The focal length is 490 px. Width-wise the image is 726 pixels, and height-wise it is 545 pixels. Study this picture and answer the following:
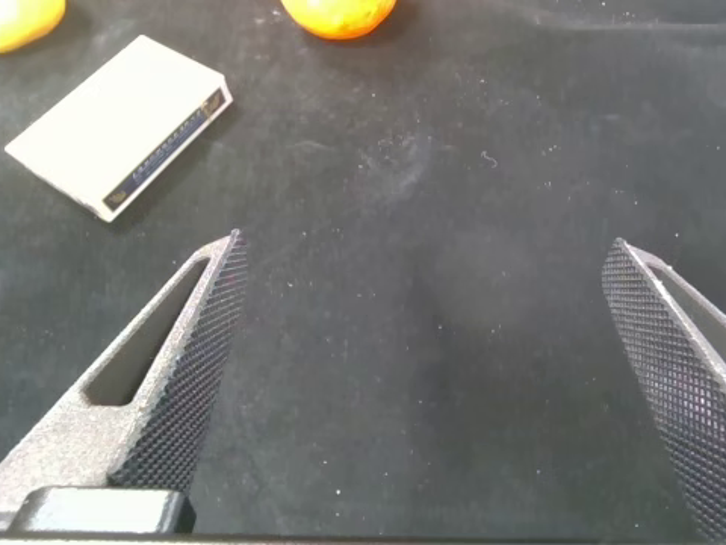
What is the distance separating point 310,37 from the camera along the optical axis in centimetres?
44.3

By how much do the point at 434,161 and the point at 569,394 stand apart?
18.9 cm

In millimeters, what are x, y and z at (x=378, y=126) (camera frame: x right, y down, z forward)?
(13, -115, 387)

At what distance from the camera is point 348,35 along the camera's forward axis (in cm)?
40.7

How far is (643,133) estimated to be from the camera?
362 mm

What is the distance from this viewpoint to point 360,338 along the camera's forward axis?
0.303 metres

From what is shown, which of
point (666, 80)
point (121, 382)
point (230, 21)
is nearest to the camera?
point (121, 382)

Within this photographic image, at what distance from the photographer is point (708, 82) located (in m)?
0.382

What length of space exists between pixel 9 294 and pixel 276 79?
25.5 cm

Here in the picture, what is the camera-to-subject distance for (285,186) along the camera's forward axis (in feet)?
1.196

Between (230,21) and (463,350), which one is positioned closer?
(463,350)

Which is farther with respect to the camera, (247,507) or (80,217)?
(80,217)

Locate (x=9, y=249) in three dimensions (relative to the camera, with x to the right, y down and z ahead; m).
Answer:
(-0.247, -0.016, 0.355)

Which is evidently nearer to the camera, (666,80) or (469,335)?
(469,335)

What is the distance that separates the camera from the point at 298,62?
0.428 metres

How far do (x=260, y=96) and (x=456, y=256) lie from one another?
0.711ft

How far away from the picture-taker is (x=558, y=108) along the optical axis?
15.01 inches

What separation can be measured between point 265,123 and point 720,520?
0.382 m

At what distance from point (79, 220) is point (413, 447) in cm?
28.4

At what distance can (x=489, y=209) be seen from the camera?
1.118 ft

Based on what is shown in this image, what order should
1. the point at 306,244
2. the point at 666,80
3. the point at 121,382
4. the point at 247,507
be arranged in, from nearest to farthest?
the point at 121,382 < the point at 247,507 < the point at 306,244 < the point at 666,80

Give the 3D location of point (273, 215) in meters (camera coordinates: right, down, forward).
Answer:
(-0.063, -0.040, 0.353)

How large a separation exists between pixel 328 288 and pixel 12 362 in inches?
7.90
